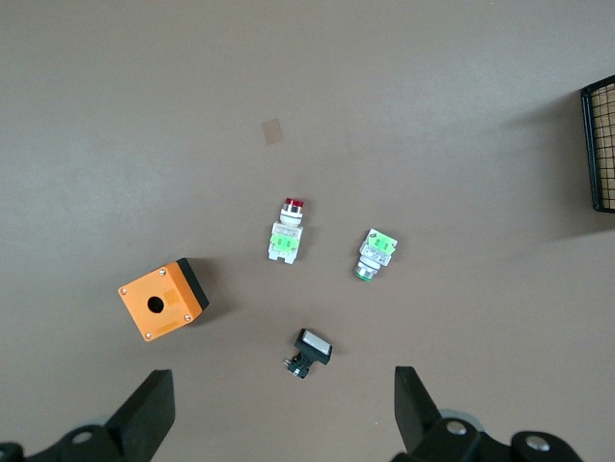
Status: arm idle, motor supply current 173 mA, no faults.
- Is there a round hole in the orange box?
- Yes, the orange box has a round dark hole in its face.
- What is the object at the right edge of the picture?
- It is part of a black-framed wire mesh basket.
- Please tell me the depth of the surface at (310, 227) as seen from the camera. Use cm.
- approximately 50.2 centimeters
- what is distance of the surface at (407, 129) to the camera
Use cm.
- approximately 47.8 centimeters
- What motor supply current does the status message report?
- 173 mA
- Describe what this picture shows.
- A few small electrical parts and an orange box lie on a plain grey-beige surface, with part of a black mesh basket at the right and two black gripper fingers at the bottom.
- Estimate the distance between the camera and the surface at (202, 38). Use cm.
- approximately 48.0 centimeters
